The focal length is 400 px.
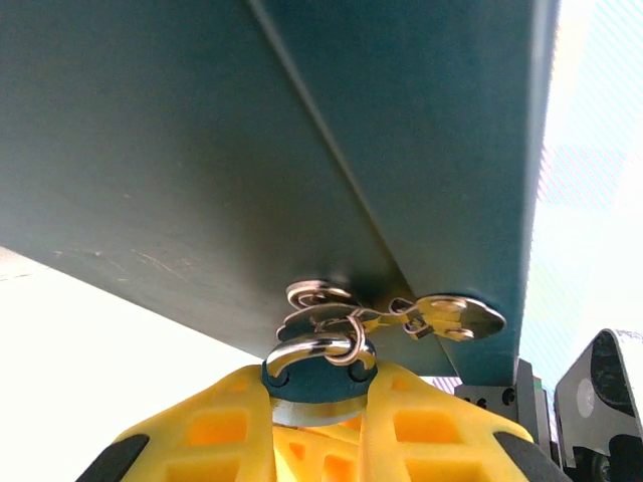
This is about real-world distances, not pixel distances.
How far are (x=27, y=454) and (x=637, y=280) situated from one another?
2.175ft

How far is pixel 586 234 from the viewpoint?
557 mm

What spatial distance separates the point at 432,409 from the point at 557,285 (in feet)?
1.991

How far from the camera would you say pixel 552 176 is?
0.578 m

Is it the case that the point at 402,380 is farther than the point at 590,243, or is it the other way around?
the point at 590,243

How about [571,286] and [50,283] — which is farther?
[571,286]

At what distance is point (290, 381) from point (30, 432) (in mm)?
95

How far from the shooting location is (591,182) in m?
0.553

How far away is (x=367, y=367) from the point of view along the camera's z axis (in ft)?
0.270

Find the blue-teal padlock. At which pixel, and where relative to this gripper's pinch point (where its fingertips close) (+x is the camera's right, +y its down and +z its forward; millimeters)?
[314, 376], offset (-1, -8, -12)

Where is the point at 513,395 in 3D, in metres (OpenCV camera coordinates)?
(0.074, 0.057, 0.146)

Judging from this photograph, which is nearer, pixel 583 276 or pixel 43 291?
pixel 43 291

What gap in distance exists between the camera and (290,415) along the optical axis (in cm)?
7.8

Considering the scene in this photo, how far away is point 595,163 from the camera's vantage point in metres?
0.551

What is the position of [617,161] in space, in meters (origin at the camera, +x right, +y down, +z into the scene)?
(0.416, -0.112, 0.538)

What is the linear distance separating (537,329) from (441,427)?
0.615m

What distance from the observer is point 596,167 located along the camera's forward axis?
55.0 cm

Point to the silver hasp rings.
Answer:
(302, 289)

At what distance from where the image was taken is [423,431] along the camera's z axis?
7.1 centimetres
